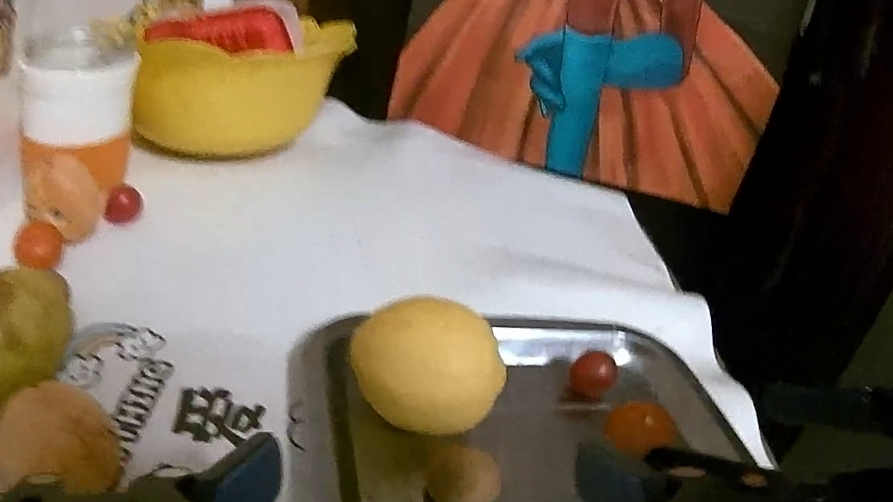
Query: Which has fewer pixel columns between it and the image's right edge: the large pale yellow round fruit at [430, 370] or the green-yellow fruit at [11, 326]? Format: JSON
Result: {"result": "the large pale yellow round fruit"}
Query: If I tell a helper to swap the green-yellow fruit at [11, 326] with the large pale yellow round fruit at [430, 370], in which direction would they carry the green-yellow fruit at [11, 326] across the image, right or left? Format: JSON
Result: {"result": "right"}
